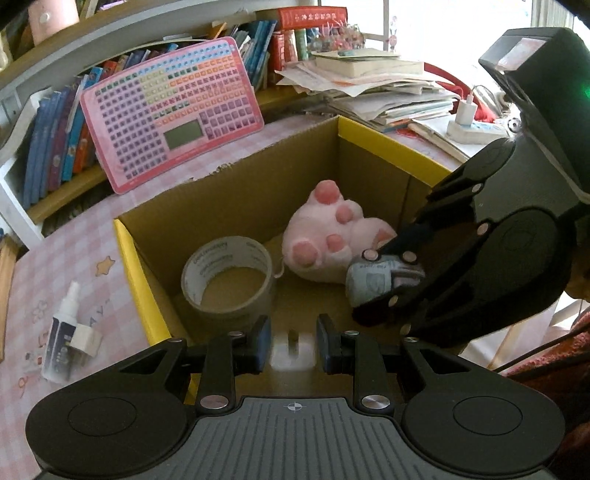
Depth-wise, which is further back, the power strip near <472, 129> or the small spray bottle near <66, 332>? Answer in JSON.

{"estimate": "power strip"}

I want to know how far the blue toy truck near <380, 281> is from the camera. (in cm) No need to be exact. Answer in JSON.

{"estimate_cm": 18}

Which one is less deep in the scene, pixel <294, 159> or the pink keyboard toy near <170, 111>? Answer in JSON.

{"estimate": "pixel <294, 159>"}

